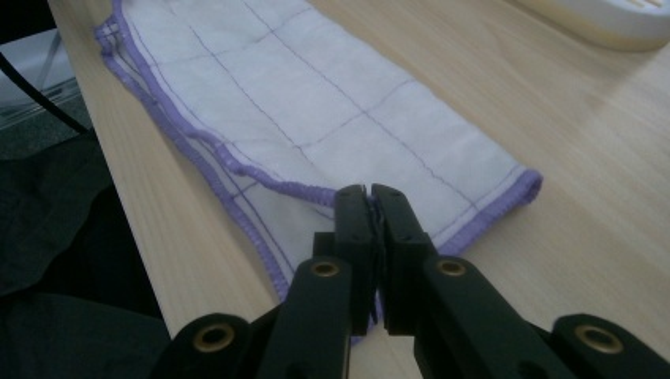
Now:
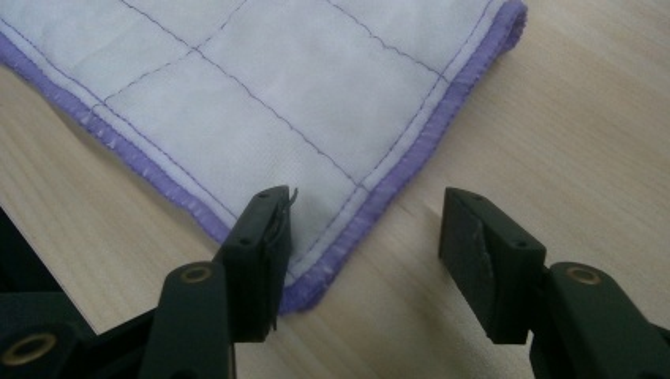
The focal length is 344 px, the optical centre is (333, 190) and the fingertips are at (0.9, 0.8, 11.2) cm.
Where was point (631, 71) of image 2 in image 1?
[622, 235]
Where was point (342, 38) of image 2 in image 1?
[403, 163]
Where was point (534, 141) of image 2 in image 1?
[533, 275]
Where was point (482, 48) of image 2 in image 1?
[507, 194]
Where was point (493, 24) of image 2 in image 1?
[517, 181]
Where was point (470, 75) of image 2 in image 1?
[495, 209]
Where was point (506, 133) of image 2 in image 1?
[510, 263]
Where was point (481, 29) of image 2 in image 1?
[507, 182]
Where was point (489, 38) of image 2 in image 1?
[512, 190]
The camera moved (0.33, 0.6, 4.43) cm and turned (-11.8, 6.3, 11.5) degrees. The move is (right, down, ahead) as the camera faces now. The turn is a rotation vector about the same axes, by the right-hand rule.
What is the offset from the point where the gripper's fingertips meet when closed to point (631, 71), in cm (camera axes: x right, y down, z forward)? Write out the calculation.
Match in image 1: (622, 235)
Lens distortion: small
Without the rotation = (622, 235) rotated by (11.8, -6.3, -11.5) degrees = (562, 113)
Disparity in x = 562 − 631 = -69 px
Pixels from centre = 562 − 333 = 229 px
Depth = (focal length × move right − pixels from centre × move ahead) ÷ disparity = (344 × 0.33 − 229 × 4.43) ÷ (-69) = (113.52 − 1014.47) ÷ (-69) = -900.95 ÷ (-69) = 13.1 cm
Right of the camera = (x − centre x) × depth ÷ focal length = (631 − 333) × 13.1 ÷ 344 = 11.3 cm
Down from the camera = (y − centre y) × depth ÷ focal length = (71 − 190) × 13.1 ÷ 344 = -4.5 cm
Offset = (right, down, depth) − fingertips = (11.3, -4.5, 13.1) − (0.9, 0.8, 11.2) = (10.4, -5.3, 1.9) cm
Between the fingers? no
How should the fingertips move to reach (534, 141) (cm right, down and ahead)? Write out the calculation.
Match in image 1: (533, 275)
Lens distortion: small
Without the rotation = (533, 275) rotated by (11.8, -6.3, -11.5) degrees = (487, 166)
Disparity in x = 487 − 534 = -47 px
Pixels from centre = 487 − 333 = 154 px
Depth = (focal length × move right − pixels from centre × move ahead) ÷ disparity = (344 × 0.33 − 154 × 4.43) ÷ (-47) = (113.52 − 682.22) ÷ (-47) = -568.7 ÷ (-47) = 12.1 cm
Right of the camera = (x − centre x) × depth ÷ focal length = (534 − 333) × 12.1 ÷ 344 = 7.1 cm
Down from the camera = (y − centre y) × depth ÷ focal length = (141 − 190) × 12.1 ÷ 344 = -1.7 cm
Offset = (right, down, depth) − fingertips = (7.1, -1.7, 12.1) − (0.9, 0.8, 11.2) = (6.2, -2.5, 0.9) cm
Between the fingers? no
